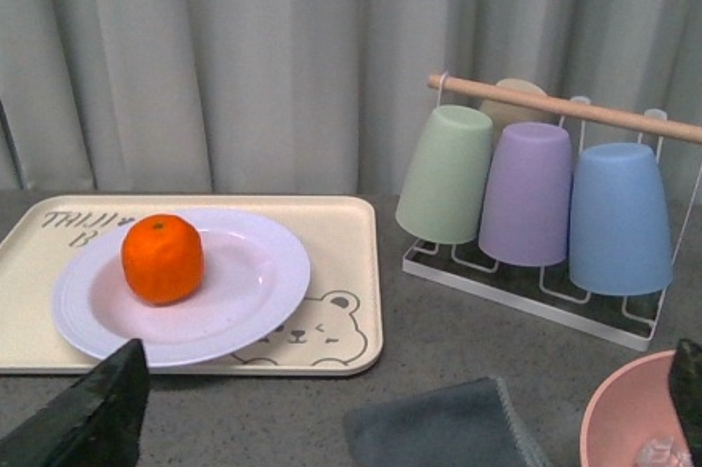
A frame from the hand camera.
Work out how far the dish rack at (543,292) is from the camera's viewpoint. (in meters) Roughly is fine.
Approximately 0.59 m.
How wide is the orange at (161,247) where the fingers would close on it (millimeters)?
Something like 68 mm.
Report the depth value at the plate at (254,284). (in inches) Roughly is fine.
Somewhere near 24 in.
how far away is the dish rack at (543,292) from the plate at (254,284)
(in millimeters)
About 268 mm apart.
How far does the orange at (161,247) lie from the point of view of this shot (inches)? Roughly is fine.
22 in, roughly.
